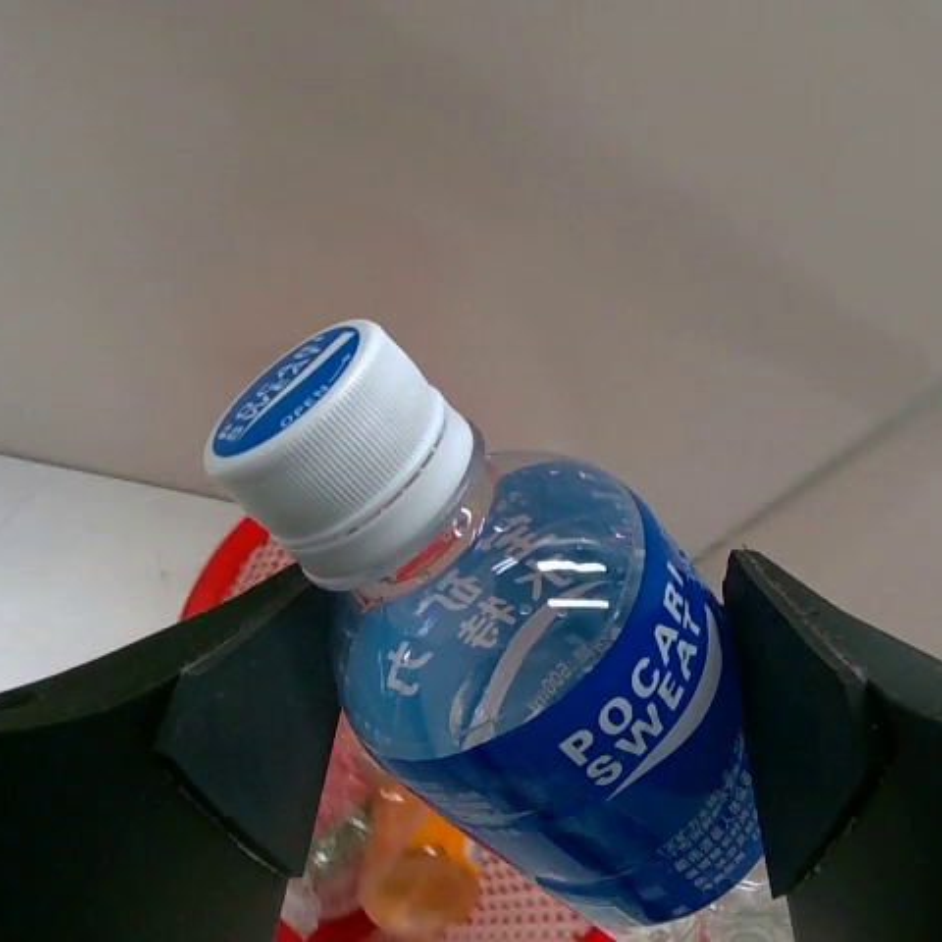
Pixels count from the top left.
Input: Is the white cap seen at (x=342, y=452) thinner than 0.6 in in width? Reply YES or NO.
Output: NO
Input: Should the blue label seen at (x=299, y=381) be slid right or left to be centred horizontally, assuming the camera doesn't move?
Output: right
